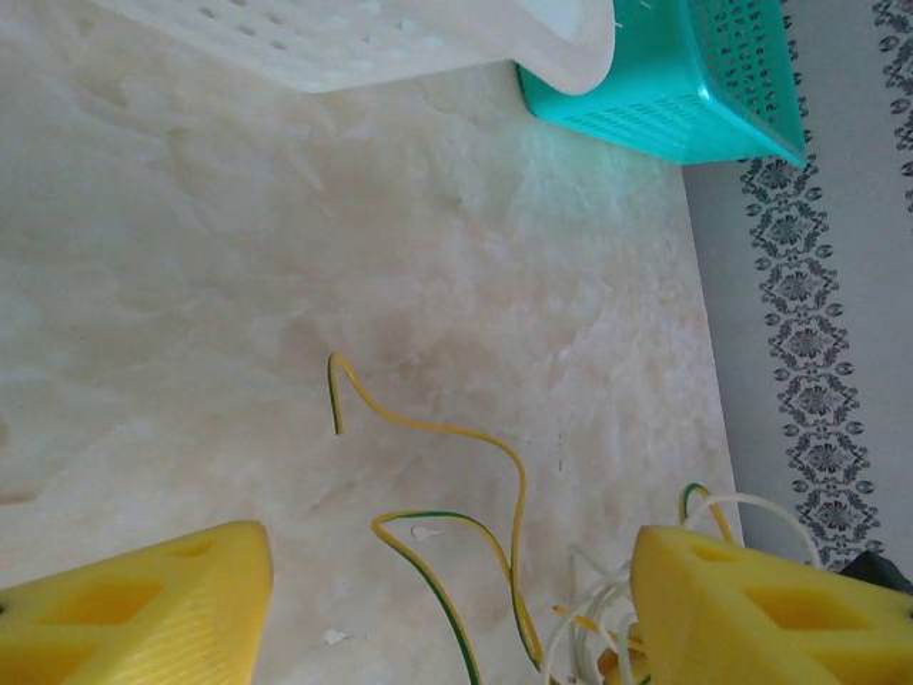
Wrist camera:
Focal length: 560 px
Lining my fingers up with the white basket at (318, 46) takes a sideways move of 0.039 m left.
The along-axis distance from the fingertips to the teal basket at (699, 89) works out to 0.214 m.
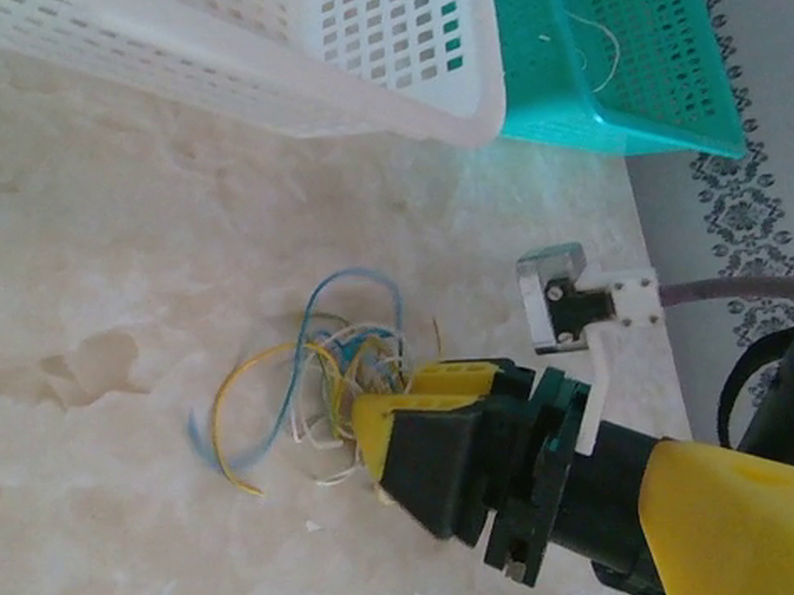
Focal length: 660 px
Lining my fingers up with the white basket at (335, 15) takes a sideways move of 0.013 m right.
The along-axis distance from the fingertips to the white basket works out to 0.313 m.
